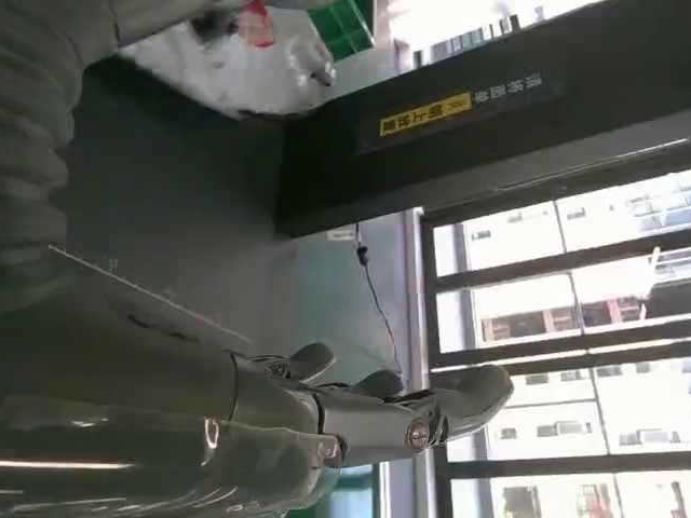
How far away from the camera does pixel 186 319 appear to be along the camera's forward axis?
344mm

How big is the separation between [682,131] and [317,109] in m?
0.346

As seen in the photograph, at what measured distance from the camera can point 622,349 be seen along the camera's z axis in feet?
8.651

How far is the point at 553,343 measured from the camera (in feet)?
9.461

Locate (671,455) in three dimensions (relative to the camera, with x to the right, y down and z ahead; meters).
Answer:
(1.714, 1.041, 2.291)

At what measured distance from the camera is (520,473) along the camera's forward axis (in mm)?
2661

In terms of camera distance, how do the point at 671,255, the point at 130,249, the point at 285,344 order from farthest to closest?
the point at 671,255
the point at 285,344
the point at 130,249

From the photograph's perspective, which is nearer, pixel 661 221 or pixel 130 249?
pixel 130 249

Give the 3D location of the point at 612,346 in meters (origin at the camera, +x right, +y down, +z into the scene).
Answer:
(1.613, 0.532, 2.672)

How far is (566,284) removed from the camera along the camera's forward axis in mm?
3009

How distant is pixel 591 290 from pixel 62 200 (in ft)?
10.361

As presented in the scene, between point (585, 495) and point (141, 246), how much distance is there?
2890mm

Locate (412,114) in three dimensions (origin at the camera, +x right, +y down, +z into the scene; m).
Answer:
(0.065, -0.138, 0.443)

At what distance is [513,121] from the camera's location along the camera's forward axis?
0.382 meters

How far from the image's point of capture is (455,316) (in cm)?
335.6

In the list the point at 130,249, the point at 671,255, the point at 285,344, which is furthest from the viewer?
the point at 671,255

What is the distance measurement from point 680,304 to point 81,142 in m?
3.109

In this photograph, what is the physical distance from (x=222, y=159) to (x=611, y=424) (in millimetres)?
2851

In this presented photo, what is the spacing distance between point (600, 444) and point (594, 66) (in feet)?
9.024

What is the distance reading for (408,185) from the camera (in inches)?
16.28

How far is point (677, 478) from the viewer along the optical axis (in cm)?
223.7

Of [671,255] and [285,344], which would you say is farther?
[671,255]

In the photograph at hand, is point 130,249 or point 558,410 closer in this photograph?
point 130,249
